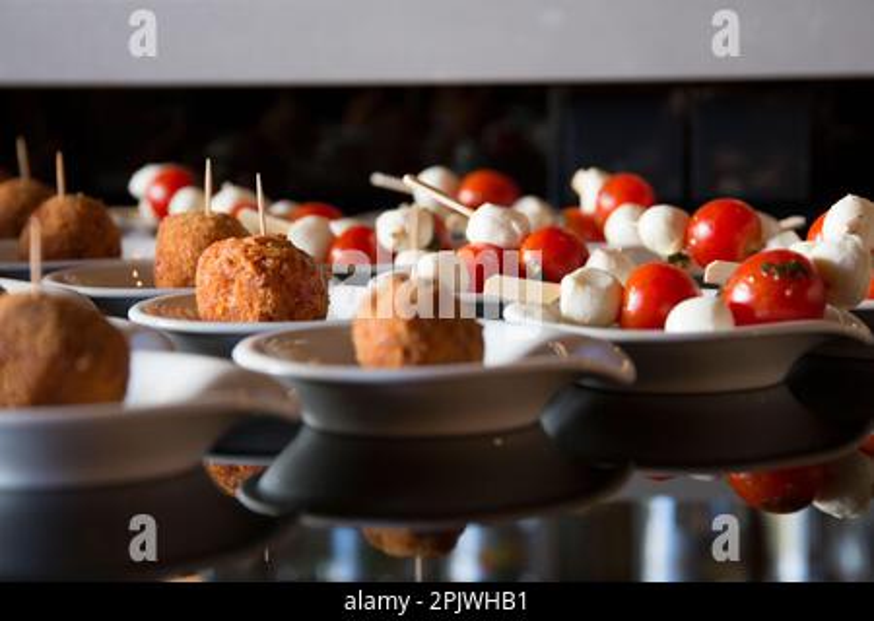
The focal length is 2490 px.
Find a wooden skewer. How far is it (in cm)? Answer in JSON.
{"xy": [437, 195], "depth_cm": 83.0}
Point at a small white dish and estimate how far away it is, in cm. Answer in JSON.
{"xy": [436, 385], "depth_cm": 63.6}
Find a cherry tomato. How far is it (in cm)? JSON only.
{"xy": [775, 290], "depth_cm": 71.7}
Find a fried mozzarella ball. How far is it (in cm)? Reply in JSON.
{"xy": [259, 282], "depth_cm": 73.2}
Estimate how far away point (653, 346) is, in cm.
69.8
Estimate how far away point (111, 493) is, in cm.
60.0
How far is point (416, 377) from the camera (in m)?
0.628
